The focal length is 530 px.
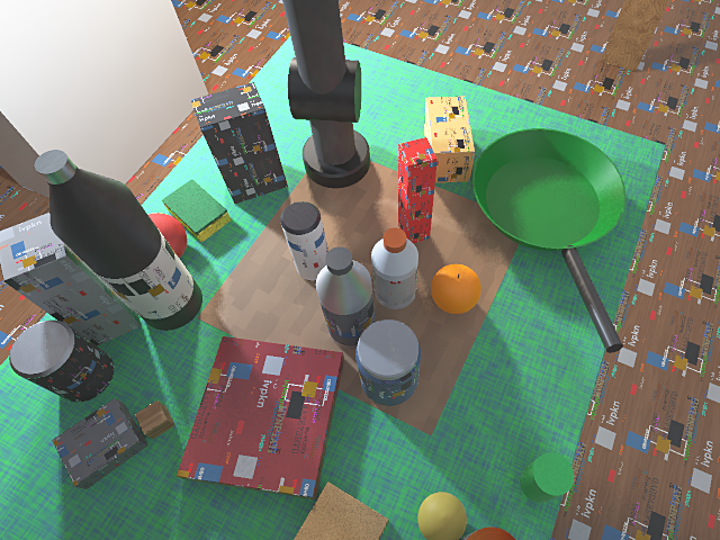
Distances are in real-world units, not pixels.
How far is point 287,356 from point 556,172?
21.11 inches

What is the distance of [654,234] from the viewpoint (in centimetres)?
162.0

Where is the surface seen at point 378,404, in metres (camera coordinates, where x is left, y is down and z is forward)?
(-0.026, 0.180, 0.704)

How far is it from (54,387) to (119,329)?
0.12m

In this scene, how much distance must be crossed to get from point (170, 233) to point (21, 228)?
0.615ft

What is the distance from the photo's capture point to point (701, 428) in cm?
132.2

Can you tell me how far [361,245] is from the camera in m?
0.83

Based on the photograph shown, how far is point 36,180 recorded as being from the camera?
1.74 m

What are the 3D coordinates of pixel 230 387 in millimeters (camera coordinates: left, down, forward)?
(168, 154, 704)

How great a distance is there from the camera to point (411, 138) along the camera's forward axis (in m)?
0.93

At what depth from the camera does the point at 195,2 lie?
2.33m

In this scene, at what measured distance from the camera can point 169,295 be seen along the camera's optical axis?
0.71 meters

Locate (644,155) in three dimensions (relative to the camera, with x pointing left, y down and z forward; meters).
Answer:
(-0.497, -0.200, 0.884)

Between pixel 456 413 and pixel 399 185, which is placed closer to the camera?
pixel 456 413

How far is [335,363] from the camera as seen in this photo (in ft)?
2.33

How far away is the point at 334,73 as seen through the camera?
2.333ft

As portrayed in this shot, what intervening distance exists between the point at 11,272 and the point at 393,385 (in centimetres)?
43.9

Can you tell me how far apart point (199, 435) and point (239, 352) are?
0.375 ft

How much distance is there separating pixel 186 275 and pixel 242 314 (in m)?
0.10
